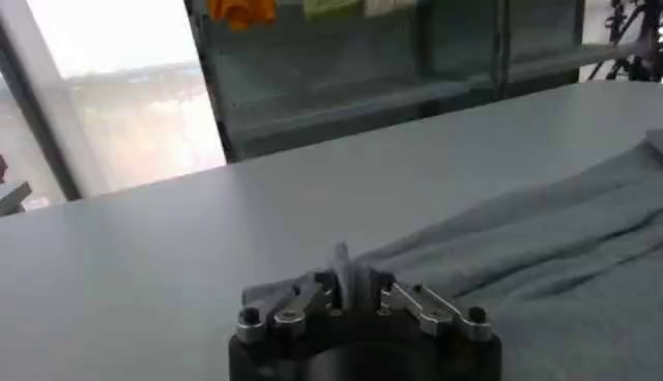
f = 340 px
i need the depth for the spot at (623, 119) about 497 millimetres
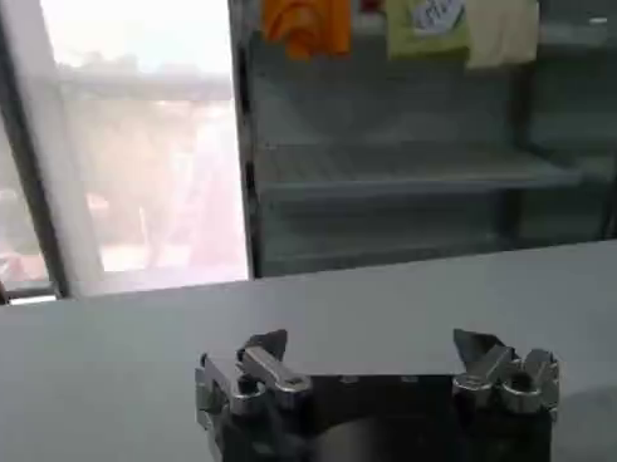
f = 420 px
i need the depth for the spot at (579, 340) about 335 millimetres
